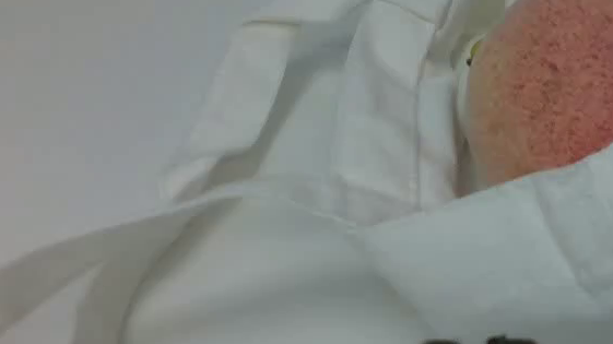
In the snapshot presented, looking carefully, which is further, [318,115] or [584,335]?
[318,115]

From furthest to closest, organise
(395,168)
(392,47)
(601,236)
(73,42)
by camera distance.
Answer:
1. (73,42)
2. (392,47)
3. (395,168)
4. (601,236)

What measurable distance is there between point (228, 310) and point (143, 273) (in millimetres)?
33

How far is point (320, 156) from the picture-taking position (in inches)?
13.99

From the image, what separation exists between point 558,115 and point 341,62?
0.529 ft

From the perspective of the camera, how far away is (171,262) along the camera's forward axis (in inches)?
13.06

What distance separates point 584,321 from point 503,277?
21 millimetres

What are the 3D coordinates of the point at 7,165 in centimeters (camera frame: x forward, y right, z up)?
(37.9, -10.7, 0.2)

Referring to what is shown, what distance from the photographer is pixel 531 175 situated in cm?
22.4

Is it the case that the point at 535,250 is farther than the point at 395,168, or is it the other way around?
the point at 395,168

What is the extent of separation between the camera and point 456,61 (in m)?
0.339

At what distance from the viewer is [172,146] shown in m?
0.376

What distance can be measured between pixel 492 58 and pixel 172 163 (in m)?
0.132

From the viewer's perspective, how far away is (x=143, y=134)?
38.3 cm

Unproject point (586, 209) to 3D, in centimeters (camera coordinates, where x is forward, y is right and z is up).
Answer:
(21.5, 6.2, -0.8)

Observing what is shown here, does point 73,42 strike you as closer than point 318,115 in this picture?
No

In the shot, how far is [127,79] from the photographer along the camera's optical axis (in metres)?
0.412

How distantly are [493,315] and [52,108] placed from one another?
229 mm

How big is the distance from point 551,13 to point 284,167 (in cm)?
13.1

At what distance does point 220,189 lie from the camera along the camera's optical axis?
32.3 centimetres

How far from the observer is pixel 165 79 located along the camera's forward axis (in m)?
0.409

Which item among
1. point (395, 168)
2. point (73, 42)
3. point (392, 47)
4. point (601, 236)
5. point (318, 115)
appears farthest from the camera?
point (73, 42)

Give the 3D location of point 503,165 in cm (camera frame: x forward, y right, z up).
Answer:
(25.8, 5.2, 0.2)
